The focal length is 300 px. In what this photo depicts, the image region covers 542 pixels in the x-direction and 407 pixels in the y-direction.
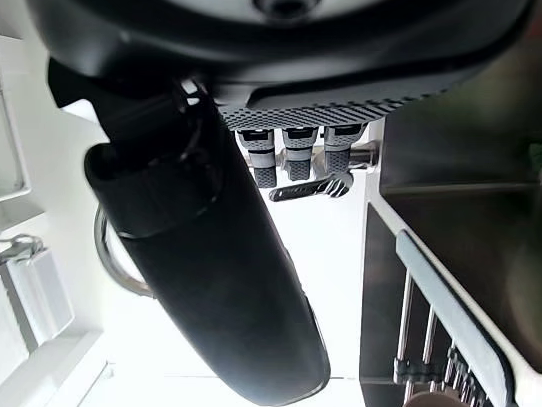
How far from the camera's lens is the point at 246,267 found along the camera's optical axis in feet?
0.205

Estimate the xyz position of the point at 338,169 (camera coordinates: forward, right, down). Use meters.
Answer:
(0.188, 0.042, -0.021)

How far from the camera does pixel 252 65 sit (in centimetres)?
5.1

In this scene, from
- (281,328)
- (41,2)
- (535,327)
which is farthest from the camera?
(535,327)

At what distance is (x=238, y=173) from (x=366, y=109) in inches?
1.47

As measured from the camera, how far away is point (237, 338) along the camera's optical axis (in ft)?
0.223

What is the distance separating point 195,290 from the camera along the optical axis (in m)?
0.063

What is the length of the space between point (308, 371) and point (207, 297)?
0.034 metres

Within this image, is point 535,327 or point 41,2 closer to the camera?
point 41,2

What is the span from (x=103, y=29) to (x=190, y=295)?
50 mm

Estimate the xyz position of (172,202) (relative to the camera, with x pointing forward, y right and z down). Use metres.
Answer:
(0.055, -0.018, 0.000)

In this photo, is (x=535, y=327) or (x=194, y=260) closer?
(x=194, y=260)

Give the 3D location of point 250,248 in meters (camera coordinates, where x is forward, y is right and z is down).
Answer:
(0.062, -0.004, 0.009)

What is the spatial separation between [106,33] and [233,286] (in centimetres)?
5.0

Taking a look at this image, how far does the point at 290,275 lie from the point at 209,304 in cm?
1.9

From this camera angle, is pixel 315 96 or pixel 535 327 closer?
pixel 315 96

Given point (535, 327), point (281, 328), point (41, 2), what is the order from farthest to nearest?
point (535, 327) → point (281, 328) → point (41, 2)

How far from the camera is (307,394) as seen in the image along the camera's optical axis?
80 mm

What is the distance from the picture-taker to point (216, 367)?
72 mm

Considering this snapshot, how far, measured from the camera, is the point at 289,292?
0.224 feet

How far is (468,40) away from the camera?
0.166ft

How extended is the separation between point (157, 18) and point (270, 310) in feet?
0.191

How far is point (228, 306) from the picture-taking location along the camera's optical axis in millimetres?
65
